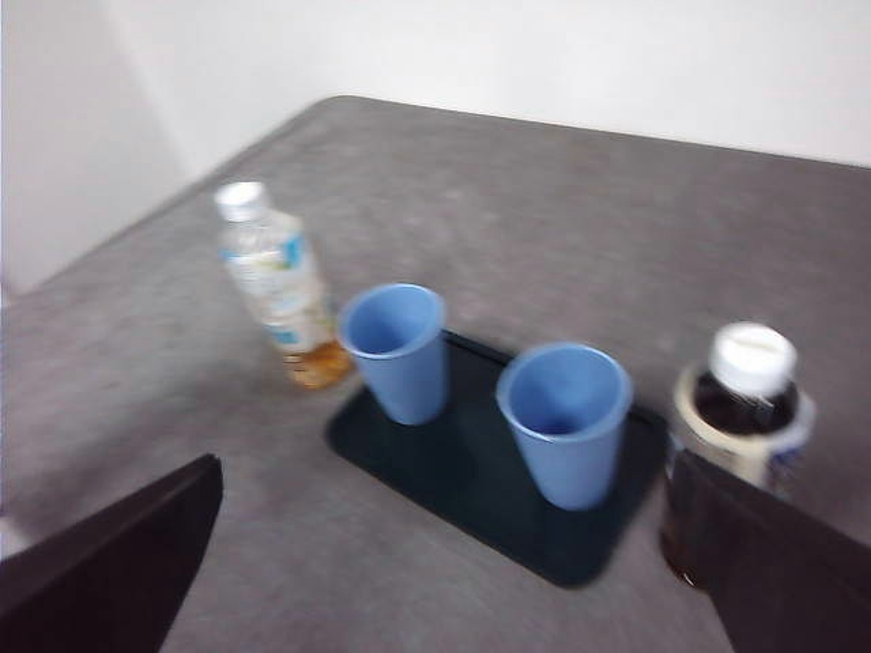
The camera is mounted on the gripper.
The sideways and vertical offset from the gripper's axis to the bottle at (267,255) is 139 mm left and 50 mm down.
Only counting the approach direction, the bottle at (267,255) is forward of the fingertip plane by 360 mm.
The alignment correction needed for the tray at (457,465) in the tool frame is 9 mm right and 214 mm down.
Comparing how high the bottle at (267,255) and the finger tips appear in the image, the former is higher.
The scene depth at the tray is 495 mm.
